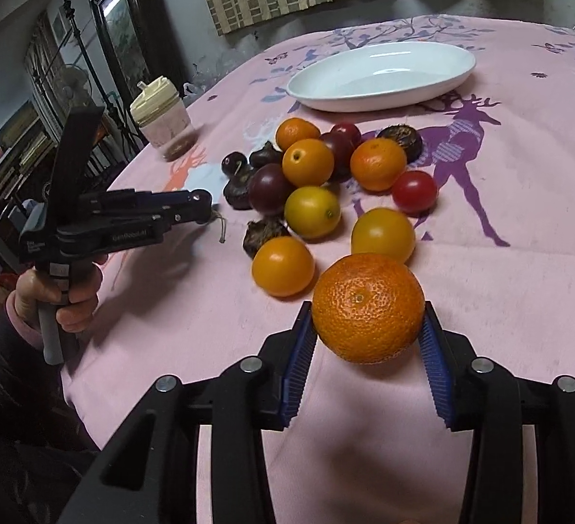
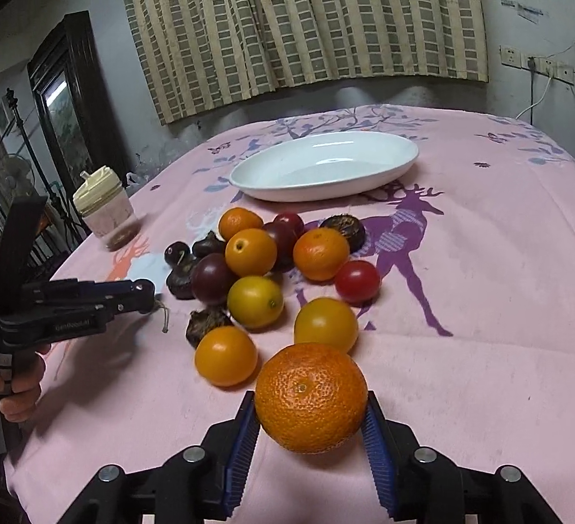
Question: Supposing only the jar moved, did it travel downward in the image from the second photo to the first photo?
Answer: no

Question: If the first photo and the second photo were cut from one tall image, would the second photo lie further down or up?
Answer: up

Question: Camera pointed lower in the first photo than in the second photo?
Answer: yes

